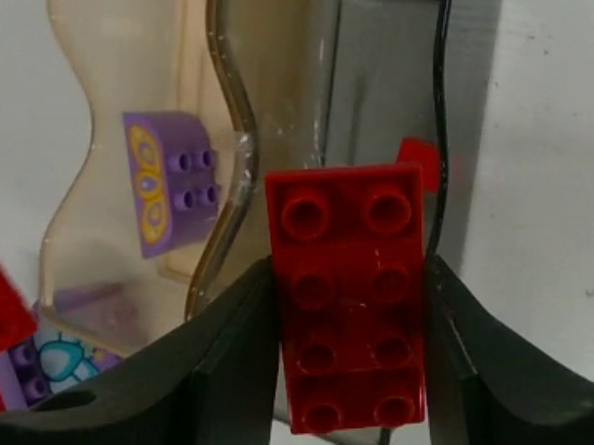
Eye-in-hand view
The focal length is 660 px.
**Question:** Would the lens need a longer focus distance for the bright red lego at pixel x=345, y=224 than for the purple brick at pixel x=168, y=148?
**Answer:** no

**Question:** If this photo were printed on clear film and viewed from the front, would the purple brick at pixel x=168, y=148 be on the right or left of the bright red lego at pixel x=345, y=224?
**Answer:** left

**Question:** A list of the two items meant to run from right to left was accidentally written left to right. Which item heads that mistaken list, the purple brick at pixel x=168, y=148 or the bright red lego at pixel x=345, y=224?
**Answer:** the purple brick

